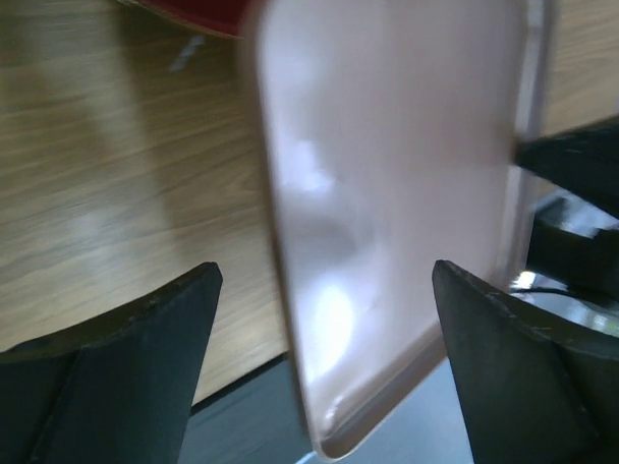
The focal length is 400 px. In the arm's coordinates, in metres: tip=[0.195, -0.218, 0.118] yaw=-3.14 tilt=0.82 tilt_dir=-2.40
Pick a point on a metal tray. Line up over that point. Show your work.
Metal tray: pixel (394, 88)
Where the gripper would land: (316, 260)
Error right in the picture ≈ 0.044 m
Error up in the picture ≈ 0.062 m
Picture right, in the arm's axes = (cos(yaw), sin(yaw)) = (cos(-3.14), sin(-3.14)) = (-1.000, -0.002)
Picture up, in the arm's axes = (-sin(yaw), cos(yaw)) = (0.002, -1.000)
Move = error right × picture right + error up × picture up = 0.044 × (-1.000, -0.002) + 0.062 × (0.002, -1.000) = (-0.044, -0.062) m
Goal = tip + move = (0.195, -0.218) + (-0.044, -0.062) = (0.151, -0.280) m
Length of the move = √((-0.044)² + (-0.062)²) = 0.076 m
Lined up already (within 0.02 m)? 0.076 ≥ 0.02, so no
